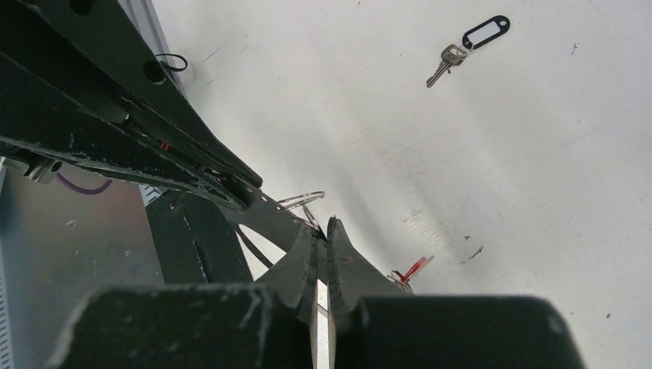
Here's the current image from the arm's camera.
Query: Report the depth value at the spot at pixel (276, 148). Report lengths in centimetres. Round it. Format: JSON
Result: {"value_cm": 42}
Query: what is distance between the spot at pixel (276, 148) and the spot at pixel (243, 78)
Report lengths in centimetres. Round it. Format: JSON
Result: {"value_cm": 12}
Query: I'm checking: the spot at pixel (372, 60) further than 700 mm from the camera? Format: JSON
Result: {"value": false}
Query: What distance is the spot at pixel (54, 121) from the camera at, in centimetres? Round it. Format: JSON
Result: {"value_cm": 11}
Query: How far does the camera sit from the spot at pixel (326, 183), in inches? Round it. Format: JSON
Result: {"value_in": 15}
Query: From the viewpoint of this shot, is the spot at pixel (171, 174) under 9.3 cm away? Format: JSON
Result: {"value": false}
